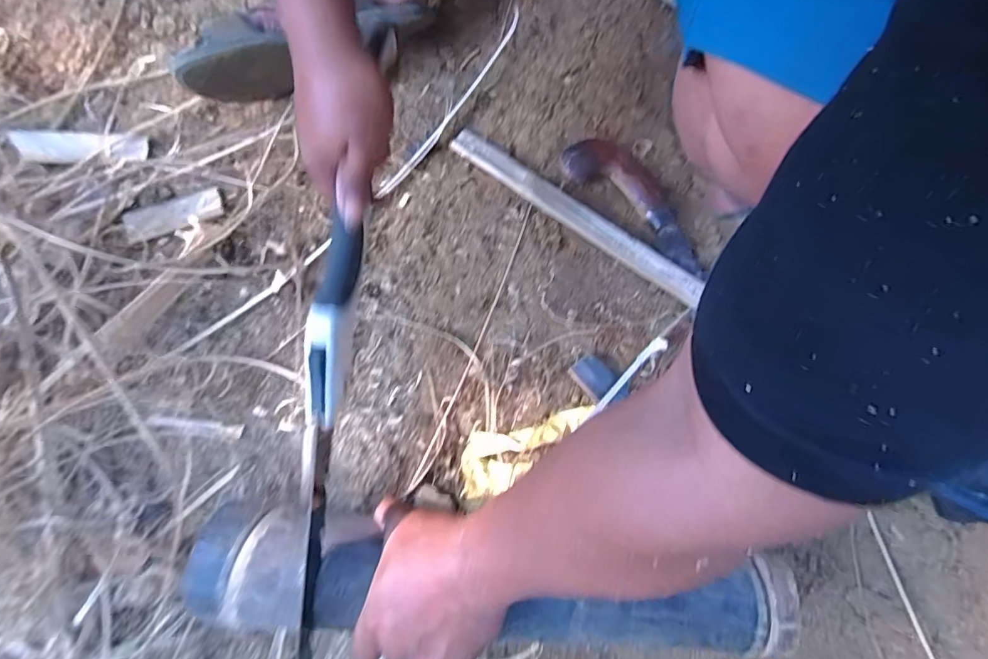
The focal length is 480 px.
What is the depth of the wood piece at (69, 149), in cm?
52.0
